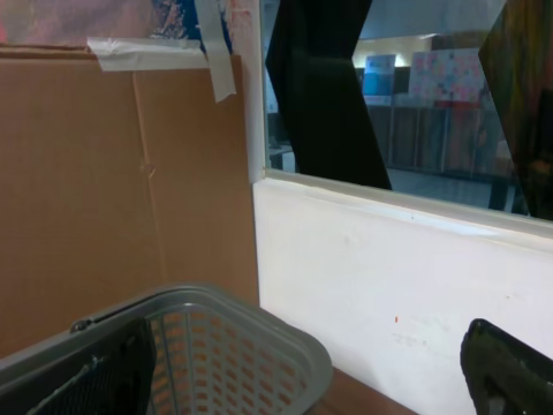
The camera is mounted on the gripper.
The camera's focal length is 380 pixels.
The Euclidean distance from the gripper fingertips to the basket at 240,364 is 17.7 inches.
